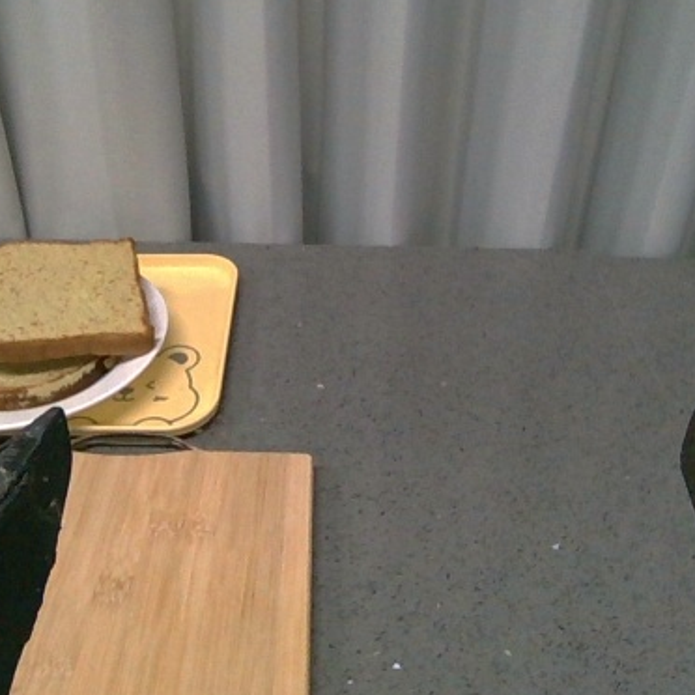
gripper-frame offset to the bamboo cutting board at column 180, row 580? It's 2.8 inches to the left, 10.5 inches down and 6.9 inches forward.
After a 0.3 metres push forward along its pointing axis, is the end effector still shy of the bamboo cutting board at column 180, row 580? No.
